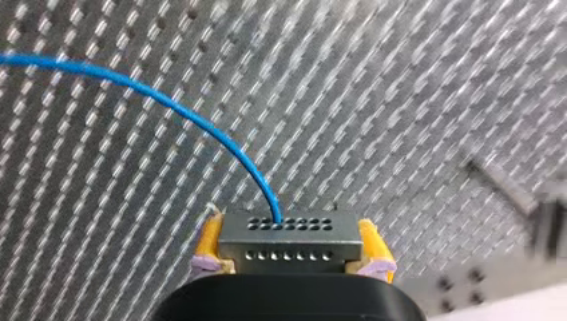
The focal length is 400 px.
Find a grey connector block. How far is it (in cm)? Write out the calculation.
Position in the image: (288, 246)
Edge pixels: (214, 242), (361, 242)
Size in the image = 361 − 214 = 147 px
Physical size ≈ 4.2 cm
Depth = focal length × physical size ÷ size in the image = 400 × 4.2 ÷ 147 = 11.4 cm
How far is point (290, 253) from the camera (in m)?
0.115
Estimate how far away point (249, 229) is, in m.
0.120
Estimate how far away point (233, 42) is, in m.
0.257
